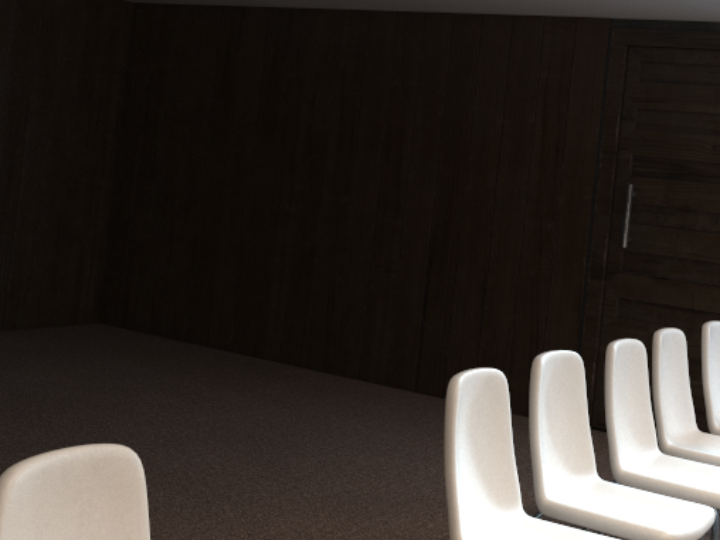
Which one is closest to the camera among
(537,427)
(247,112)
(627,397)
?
(537,427)

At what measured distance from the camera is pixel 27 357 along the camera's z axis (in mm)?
7918

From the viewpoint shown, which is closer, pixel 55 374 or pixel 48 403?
pixel 48 403

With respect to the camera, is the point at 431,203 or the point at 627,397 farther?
the point at 431,203

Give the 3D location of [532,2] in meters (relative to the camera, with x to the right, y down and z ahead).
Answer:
(0.99, -1.54, 7.03)

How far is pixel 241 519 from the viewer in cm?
506

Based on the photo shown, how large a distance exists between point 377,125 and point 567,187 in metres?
1.42

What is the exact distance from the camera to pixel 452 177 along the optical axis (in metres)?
7.95

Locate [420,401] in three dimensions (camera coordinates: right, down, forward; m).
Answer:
(0.37, 0.80, 7.85)

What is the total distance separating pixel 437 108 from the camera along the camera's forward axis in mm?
7994

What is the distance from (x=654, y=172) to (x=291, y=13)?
2847 mm

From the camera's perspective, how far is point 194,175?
908 cm

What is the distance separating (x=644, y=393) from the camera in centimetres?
477

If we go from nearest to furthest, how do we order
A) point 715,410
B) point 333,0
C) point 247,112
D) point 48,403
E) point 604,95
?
point 715,410 → point 48,403 → point 604,95 → point 333,0 → point 247,112

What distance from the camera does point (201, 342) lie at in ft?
29.7

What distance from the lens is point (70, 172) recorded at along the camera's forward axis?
29.8 ft

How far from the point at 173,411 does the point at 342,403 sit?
114 centimetres

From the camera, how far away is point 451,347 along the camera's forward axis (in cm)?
799

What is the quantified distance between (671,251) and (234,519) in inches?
132

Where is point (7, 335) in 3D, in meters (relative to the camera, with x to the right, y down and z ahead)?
(-2.41, 0.43, 8.65)

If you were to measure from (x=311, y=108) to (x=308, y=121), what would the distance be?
3.6 inches

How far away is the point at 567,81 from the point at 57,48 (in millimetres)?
3697

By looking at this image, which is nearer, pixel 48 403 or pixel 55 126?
pixel 48 403
